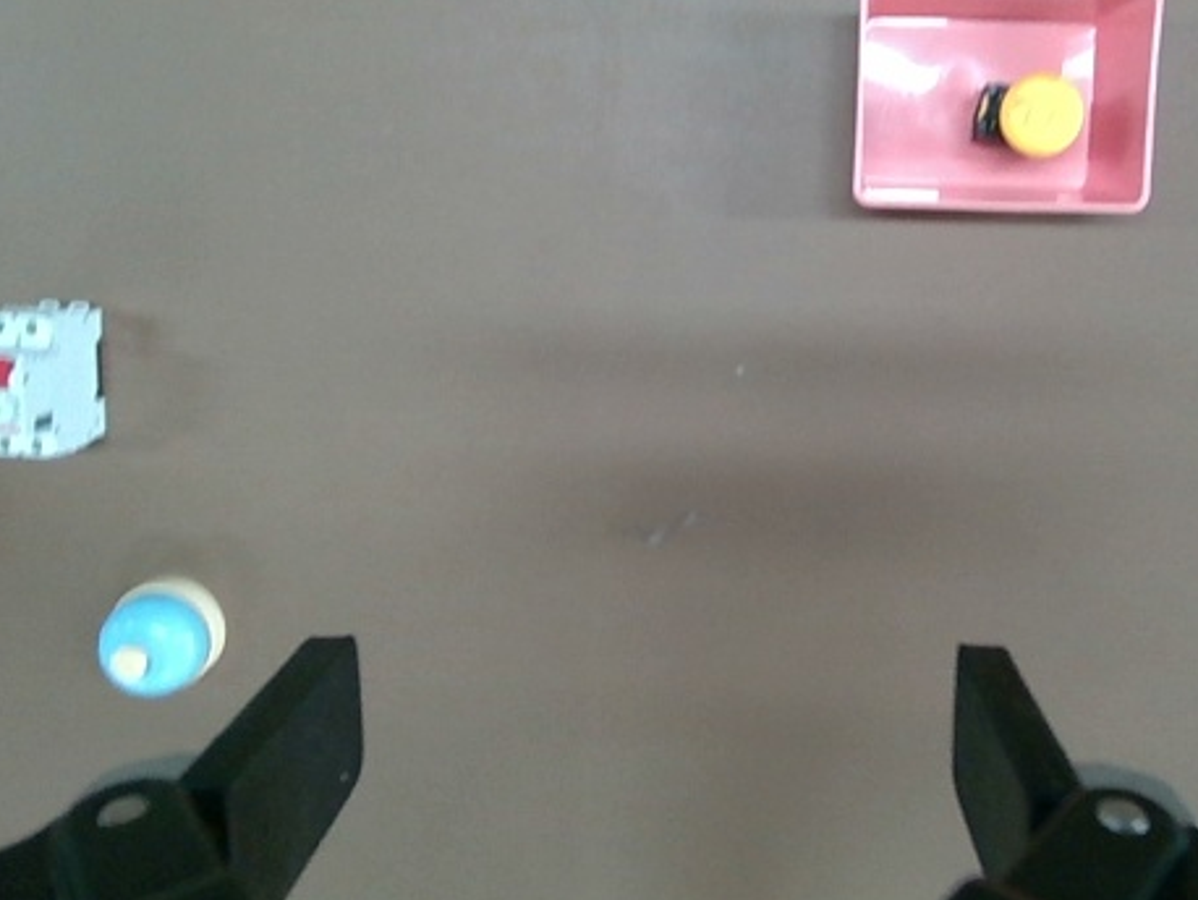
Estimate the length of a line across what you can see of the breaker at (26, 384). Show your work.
Actual size ≈ 8.0 cm
Opposite edges: (24, 310), (29, 459)
Size in pixels = √((29 − 24)² + (459 − 310)²) = 149 px
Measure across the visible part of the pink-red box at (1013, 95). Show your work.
Actual size ≈ 15.3 cm
Opposite edges: (856, 91), (1154, 100)
Size in pixels = √((1154 − 856)² + (100 − 91)²) = 298 px
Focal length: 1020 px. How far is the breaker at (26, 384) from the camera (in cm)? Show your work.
Depth = focal length × actual size / size in pixels = 1020 × 8.0 / 149 = 54.8 cm
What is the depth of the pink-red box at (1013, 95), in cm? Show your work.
Depth = focal length × actual size / size in pixels = 1020 × 15.3 / 298 = 52.4 cm
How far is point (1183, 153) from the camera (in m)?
0.558
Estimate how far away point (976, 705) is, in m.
0.131
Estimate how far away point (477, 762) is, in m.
0.611
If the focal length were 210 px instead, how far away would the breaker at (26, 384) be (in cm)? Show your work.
Depth = focal length × actual size / size in pixels = 210 × 8.0 / 149 = 11.3 cm
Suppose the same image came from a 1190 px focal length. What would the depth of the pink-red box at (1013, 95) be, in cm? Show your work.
Depth = focal length × actual size / size in pixels = 1190 × 15.3 / 298 = 61.1 cm
